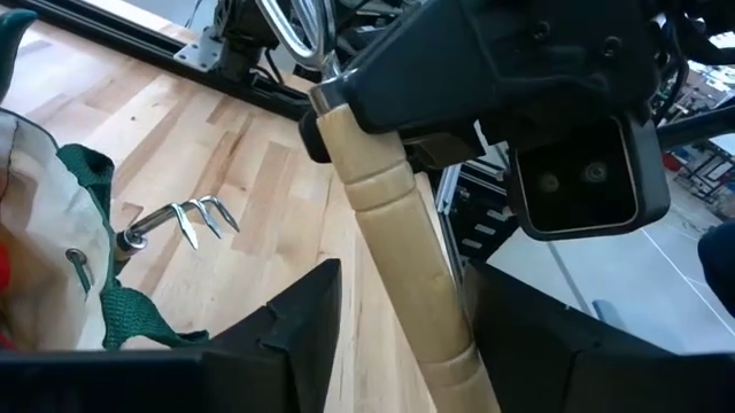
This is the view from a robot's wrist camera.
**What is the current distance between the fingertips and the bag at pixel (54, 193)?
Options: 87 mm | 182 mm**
182 mm

